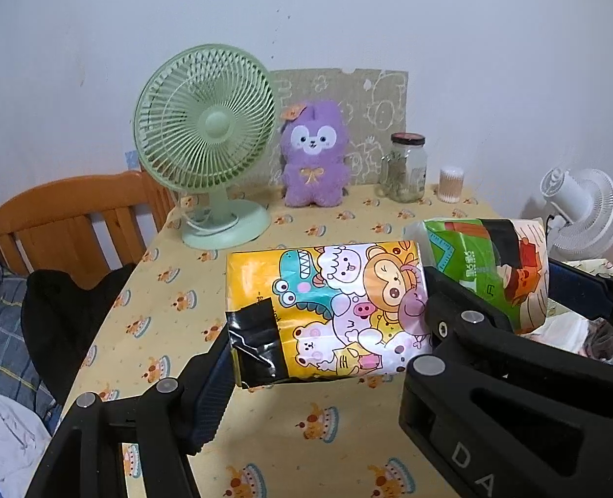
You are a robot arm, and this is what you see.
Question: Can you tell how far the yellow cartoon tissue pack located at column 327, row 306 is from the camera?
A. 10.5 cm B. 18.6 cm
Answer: A

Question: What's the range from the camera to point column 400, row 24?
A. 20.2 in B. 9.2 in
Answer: A

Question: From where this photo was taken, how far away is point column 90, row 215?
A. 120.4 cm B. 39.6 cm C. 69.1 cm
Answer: C

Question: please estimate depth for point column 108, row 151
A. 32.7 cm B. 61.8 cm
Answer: B

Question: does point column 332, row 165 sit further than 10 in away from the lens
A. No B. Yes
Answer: B

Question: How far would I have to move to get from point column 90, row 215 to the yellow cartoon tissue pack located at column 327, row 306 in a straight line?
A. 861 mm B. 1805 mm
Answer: A

